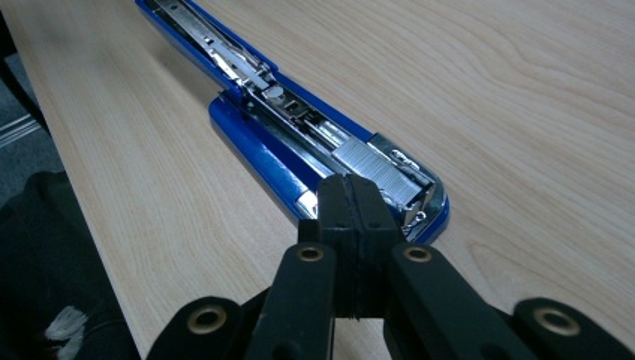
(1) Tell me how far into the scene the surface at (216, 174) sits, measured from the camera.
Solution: About 17.1 cm
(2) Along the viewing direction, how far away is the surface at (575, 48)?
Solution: About 19.5 cm
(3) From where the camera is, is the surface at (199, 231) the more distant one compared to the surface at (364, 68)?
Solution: No
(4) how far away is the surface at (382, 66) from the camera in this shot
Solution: About 20.2 cm
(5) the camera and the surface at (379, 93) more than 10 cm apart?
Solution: Yes
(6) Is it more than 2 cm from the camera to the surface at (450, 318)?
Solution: Yes
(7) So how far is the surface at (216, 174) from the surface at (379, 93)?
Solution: About 10.3 cm
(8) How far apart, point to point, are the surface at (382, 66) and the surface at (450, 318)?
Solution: About 17.7 cm
